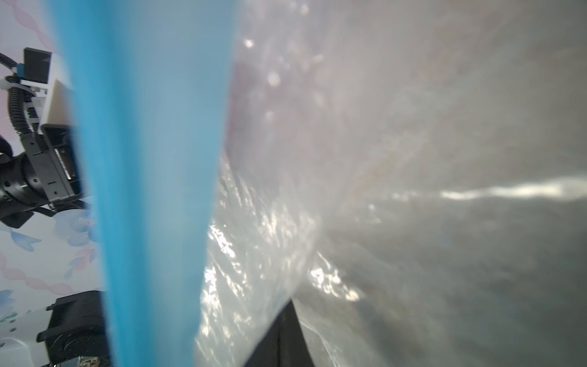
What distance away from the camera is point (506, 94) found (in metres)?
0.065

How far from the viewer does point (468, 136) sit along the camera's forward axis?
0.071m

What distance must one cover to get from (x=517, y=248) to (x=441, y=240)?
0.062 ft

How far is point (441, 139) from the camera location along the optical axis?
0.251 ft

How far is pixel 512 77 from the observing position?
0.212 ft

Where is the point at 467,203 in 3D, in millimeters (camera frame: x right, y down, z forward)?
(65, 7, 72)

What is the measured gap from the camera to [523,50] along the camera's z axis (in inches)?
2.50

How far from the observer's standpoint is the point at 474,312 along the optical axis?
0.227 ft

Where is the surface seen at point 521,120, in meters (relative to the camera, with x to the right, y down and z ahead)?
(0.074, -0.018, 0.063)

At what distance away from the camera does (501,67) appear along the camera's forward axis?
0.066 m

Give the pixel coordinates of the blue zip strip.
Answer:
(152,159)

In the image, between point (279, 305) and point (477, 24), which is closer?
point (477, 24)

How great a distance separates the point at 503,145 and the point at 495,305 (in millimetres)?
48

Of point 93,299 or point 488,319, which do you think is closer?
point 488,319

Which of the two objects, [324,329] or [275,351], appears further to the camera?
[324,329]

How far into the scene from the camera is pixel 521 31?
64 mm

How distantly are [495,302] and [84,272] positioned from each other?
84.5 centimetres
